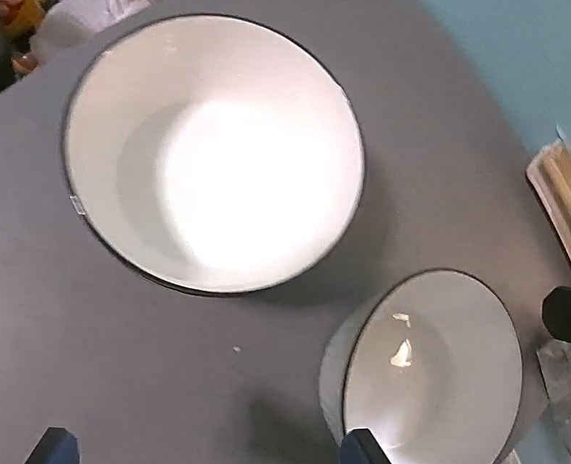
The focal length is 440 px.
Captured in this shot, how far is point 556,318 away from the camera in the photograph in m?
0.13

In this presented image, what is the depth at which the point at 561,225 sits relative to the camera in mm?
281

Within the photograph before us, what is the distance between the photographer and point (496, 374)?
0.20 metres

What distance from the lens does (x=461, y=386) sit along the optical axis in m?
0.22

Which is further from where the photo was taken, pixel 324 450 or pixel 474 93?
pixel 474 93

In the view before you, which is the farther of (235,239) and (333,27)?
(333,27)

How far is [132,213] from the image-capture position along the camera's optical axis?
0.585 ft

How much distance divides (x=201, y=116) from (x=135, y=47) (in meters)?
0.05

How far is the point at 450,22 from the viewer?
0.974ft

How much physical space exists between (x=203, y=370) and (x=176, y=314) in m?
0.03

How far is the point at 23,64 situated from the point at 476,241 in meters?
0.70

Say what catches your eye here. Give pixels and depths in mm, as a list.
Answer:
- small bowl [432, 379]: 229 mm

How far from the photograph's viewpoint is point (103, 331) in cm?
19.9

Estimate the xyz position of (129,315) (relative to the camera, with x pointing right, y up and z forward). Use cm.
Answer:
(-7.7, -4.0, 20.5)

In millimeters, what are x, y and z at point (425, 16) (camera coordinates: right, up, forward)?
(110, 169, 303)

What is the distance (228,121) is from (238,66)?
0.03 metres

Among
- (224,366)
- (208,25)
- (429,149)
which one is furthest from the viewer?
(429,149)

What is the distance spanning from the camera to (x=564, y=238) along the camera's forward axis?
0.28 metres
